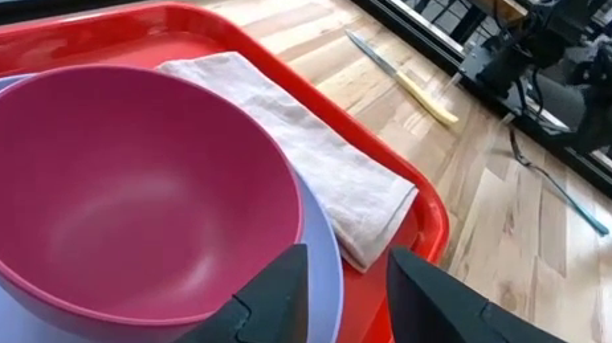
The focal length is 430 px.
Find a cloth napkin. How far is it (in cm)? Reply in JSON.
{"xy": [366, 196], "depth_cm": 37.9}
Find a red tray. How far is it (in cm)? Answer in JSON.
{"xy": [142, 35], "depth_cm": 39.9}
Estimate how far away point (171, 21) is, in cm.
42.7
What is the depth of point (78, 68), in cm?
21.7
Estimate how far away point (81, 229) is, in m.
0.230
